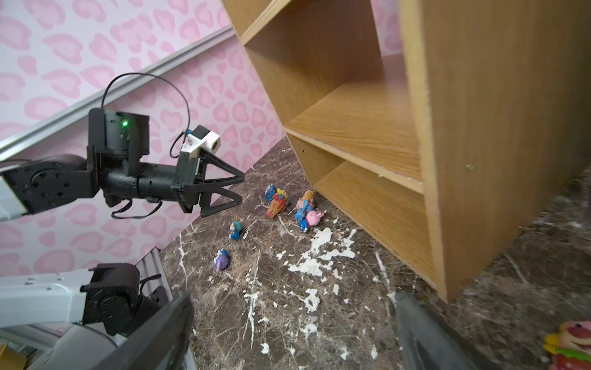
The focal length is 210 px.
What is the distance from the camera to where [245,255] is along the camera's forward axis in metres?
0.457

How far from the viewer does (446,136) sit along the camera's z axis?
0.131m

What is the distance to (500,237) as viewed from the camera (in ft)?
0.760

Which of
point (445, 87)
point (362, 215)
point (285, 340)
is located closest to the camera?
point (445, 87)

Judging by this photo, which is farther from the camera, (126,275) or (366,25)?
(366,25)

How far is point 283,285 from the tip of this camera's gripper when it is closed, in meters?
0.285

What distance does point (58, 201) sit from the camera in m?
0.273

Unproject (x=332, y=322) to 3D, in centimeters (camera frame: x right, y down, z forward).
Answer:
(5.3, 17.3, 28.1)

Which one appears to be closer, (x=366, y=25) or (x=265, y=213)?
(x=366, y=25)

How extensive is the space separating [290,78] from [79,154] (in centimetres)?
58.4

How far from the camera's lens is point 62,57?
49.8cm

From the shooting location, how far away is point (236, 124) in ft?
2.596

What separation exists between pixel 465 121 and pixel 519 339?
0.213 metres

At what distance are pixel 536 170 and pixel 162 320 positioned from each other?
1.074 ft

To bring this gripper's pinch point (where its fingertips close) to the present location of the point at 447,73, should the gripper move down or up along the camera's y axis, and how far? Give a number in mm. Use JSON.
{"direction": "up", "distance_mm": 108}

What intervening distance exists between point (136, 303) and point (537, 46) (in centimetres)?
57.0

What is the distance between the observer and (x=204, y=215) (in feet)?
1.296

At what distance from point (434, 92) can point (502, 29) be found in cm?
5.6

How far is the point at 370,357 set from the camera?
23.7 centimetres

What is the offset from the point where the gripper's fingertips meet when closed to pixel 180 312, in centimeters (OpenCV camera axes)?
(-4.7, -0.2, -1.0)

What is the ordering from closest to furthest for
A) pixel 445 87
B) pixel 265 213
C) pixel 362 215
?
pixel 445 87 < pixel 362 215 < pixel 265 213

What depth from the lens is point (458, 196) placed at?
163mm

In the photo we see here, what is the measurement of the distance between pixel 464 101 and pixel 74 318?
1.716 ft

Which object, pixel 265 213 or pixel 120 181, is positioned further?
pixel 265 213

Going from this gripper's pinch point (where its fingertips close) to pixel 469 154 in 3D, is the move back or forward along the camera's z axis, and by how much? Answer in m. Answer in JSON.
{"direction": "forward", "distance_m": 0.054}

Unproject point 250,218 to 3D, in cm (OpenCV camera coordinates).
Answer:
(-11.6, 8.1, 55.4)

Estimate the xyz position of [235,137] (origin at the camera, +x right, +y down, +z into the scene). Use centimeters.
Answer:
(-22.3, -17.4, 79.5)
